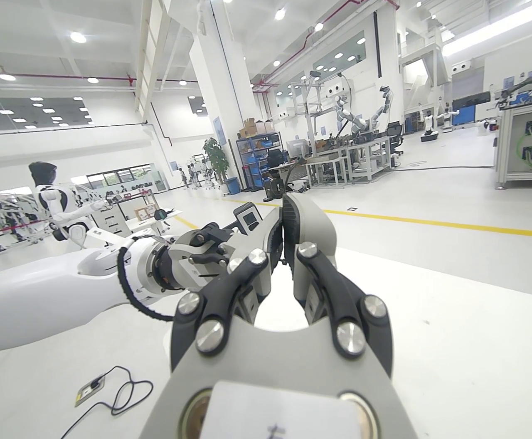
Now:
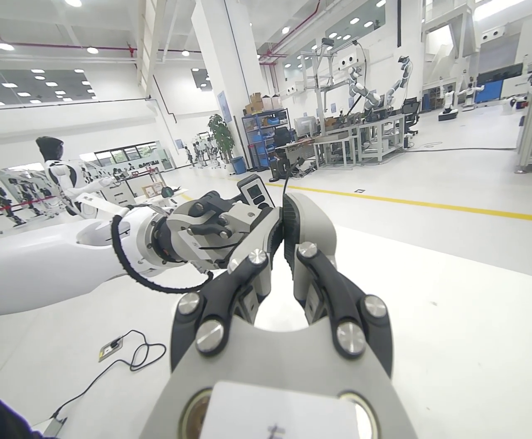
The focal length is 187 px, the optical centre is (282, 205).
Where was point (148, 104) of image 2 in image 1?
[144, 129]
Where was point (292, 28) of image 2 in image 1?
[282, 62]
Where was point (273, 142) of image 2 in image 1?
[266, 163]
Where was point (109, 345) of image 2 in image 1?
[89, 385]
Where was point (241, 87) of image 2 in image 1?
[236, 112]
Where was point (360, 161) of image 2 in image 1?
[351, 180]
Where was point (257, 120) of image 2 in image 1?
[251, 143]
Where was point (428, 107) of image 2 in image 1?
[410, 129]
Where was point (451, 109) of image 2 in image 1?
[432, 131]
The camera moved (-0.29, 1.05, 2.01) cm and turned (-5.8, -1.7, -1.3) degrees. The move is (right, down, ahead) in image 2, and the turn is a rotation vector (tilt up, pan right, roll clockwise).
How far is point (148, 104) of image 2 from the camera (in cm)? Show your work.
Match in image 1: (144, 129)
Lens distortion: small
With the camera's turn undone = (144, 129) rotated by (5.8, 1.7, 1.3) degrees = (148, 105)
Disparity in y = 105 - 104 = 1 px, too small to triangulate
Depth by eye ≈ 663.7 cm
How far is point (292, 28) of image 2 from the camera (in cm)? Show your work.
Match in image 1: (282, 62)
Lens distortion: small
With the camera's turn undone = (282, 62) rotated by (5.8, 1.7, 1.3) degrees = (292, 29)
Disparity in y = 29 - 28 = 1 px, too small to triangulate
Depth by eye ≈ 607.4 cm
